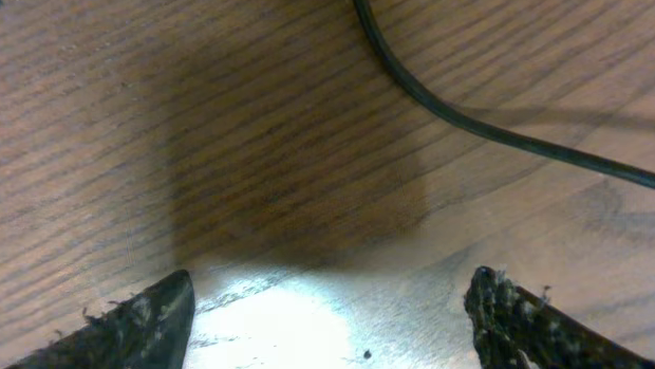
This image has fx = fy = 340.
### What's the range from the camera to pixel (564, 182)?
Approximately 12.6 cm.

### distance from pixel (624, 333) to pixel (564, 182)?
About 6.7 cm, straight-line.

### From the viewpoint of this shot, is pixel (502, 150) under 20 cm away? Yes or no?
yes

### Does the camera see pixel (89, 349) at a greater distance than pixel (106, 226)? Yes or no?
no

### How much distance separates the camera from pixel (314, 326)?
Around 12.4 cm.

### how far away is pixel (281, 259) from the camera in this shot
About 12.0 cm.

